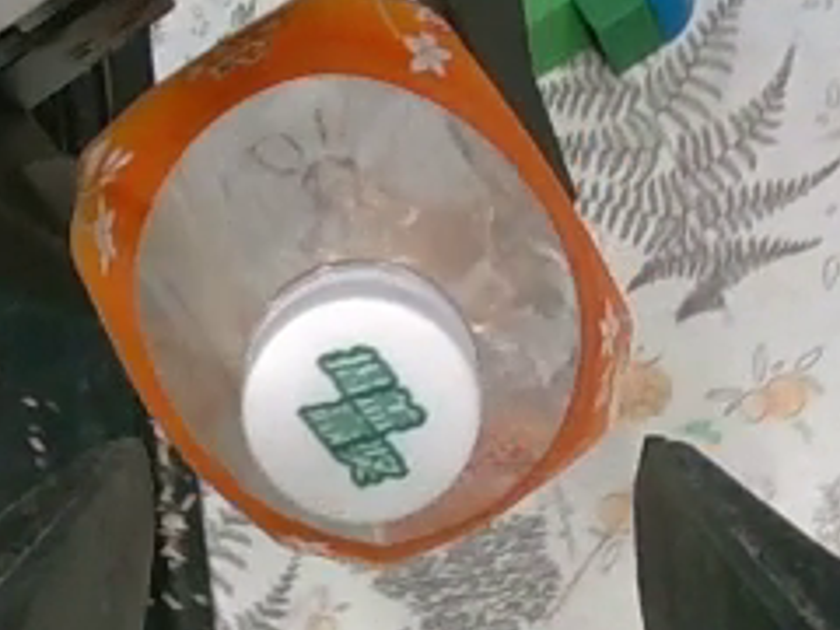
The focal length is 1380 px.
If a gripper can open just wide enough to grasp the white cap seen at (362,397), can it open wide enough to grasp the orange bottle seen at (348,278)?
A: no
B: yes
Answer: A
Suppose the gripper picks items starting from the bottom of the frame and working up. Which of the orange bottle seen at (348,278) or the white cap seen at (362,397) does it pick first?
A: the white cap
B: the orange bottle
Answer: A
